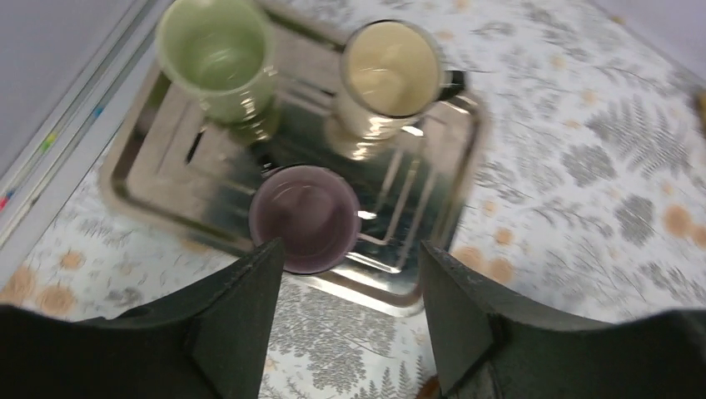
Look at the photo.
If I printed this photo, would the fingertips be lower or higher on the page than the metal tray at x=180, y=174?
Lower.
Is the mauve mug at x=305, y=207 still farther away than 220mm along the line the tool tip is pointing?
No.
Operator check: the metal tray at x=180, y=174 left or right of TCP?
Left.
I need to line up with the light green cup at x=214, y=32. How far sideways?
Left 122mm.
